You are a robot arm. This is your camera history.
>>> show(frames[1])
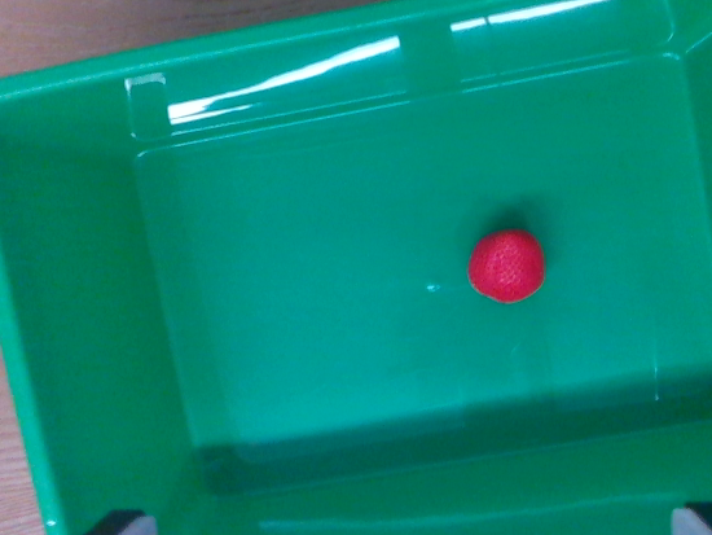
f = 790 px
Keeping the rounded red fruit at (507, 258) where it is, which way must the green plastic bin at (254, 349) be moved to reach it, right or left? Right
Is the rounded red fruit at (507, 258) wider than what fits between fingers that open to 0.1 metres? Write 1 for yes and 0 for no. 0
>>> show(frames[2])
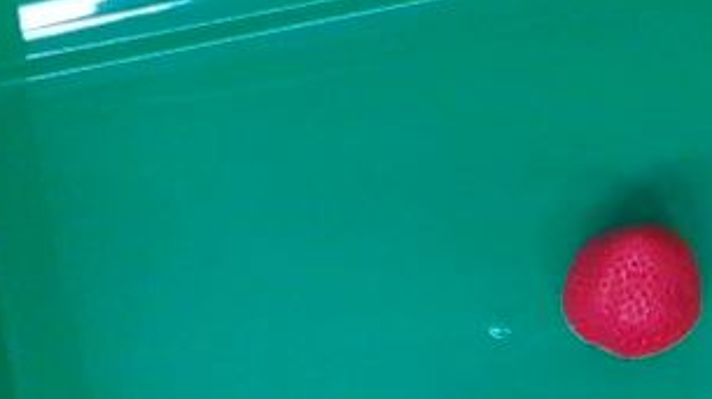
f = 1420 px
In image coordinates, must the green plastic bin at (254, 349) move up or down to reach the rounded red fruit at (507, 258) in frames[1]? Up
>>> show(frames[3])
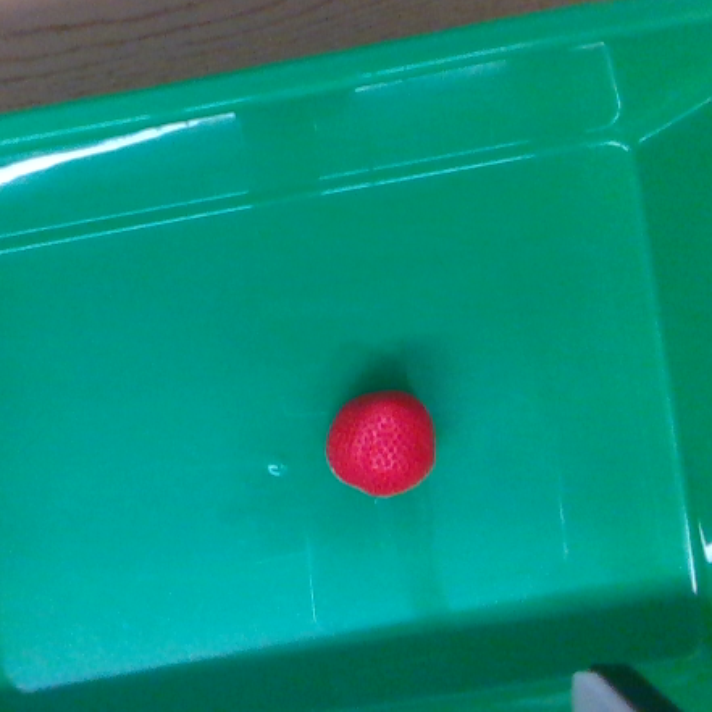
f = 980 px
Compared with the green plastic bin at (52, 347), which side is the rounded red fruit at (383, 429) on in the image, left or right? Right
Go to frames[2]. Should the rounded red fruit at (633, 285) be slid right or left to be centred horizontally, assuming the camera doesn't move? Left
